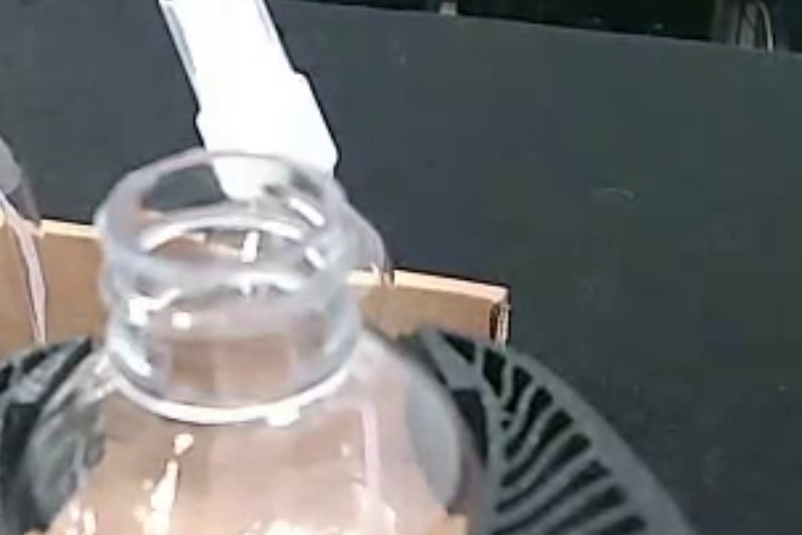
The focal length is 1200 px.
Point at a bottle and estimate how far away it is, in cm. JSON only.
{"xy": [247, 483], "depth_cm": 10.1}
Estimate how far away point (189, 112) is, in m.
0.410
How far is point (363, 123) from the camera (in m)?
0.394
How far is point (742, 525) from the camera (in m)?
0.273
